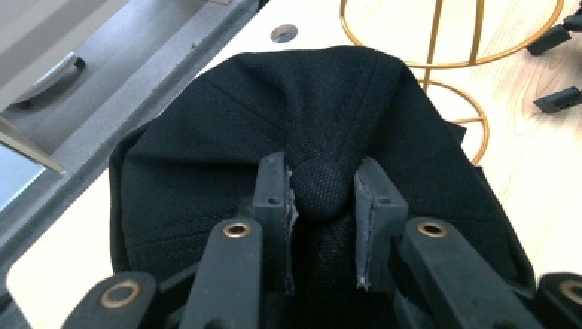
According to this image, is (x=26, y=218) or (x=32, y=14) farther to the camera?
(x=26, y=218)

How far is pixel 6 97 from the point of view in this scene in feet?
3.61

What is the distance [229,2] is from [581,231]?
1.74 meters

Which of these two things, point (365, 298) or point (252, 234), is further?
point (365, 298)

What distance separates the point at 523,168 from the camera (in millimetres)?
356

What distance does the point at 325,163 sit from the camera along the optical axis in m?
0.10

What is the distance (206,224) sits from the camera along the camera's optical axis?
11.3cm

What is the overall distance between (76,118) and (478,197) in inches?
69.50

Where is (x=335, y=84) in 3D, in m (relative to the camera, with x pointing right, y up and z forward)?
(0.018, 0.032, 0.131)

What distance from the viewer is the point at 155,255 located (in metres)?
0.11

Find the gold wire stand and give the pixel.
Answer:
[450, 49]

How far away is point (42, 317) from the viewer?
393 mm

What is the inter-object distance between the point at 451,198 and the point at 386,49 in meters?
0.42

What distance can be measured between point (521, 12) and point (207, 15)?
1536 mm

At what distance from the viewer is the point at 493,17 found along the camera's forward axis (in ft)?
1.55

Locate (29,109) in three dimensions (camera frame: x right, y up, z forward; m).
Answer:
(-1.345, 0.283, 1.606)

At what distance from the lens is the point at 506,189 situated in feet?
1.14

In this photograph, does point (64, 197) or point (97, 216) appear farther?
point (64, 197)
